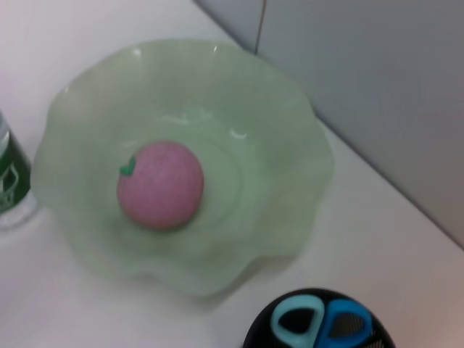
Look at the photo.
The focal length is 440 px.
What's the actual width across the green fruit plate at pixel (275, 130)? [cm]
21.0
I'm wondering whether the pink peach at pixel (160, 184) is less wide than 8.7 cm.
yes
Which one is closer up, the pink peach at pixel (160, 184) or the green fruit plate at pixel (275, 130)?
pink peach
